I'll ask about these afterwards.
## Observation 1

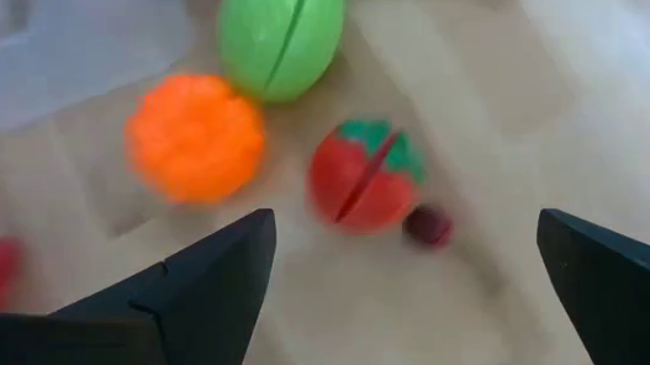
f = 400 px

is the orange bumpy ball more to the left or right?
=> left
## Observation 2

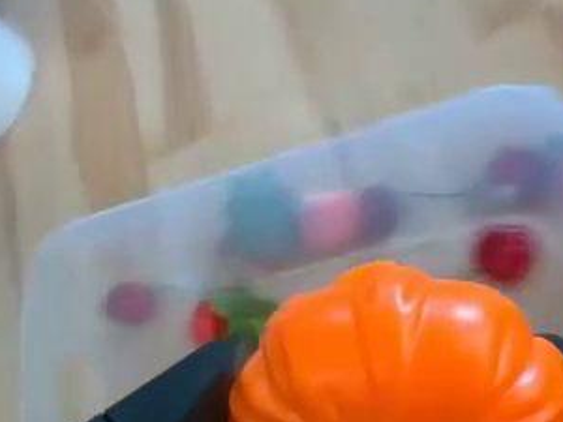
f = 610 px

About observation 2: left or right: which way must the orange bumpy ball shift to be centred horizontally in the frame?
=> left
